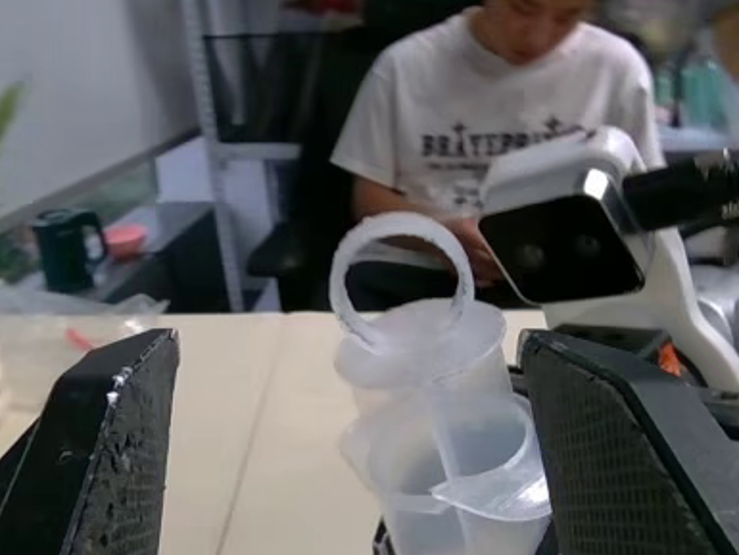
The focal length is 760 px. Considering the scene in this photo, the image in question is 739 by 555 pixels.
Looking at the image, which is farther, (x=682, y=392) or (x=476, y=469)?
(x=476, y=469)

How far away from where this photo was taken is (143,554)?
0.08 meters

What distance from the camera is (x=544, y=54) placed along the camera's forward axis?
1.24 metres

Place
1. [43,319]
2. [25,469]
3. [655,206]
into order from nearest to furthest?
[25,469] < [655,206] < [43,319]

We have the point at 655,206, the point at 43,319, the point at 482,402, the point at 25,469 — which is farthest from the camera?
the point at 43,319

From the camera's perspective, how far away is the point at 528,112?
4.105 ft

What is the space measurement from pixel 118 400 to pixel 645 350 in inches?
7.73

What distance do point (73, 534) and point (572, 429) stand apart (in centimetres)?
5.7

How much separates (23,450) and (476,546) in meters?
0.12

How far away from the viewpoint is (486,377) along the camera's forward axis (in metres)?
0.16

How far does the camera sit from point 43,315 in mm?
669

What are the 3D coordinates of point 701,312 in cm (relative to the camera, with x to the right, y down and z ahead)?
(11.1, 1.2, 27.1)

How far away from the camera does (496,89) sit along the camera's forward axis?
1.25 metres

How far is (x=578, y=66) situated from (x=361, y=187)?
1.282 feet

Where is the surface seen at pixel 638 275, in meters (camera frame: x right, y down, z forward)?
(0.077, 0.000, 0.232)

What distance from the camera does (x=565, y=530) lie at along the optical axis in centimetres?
9.2

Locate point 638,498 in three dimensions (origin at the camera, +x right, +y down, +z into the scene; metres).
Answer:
(0.025, 0.021, 0.075)

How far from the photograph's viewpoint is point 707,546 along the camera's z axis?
6.5cm

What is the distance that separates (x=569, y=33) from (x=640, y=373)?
124.0 cm

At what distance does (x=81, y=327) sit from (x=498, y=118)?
2.651 ft

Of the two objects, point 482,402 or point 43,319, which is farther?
point 43,319

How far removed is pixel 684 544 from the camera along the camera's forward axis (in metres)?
0.07

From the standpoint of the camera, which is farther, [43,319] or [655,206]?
[43,319]
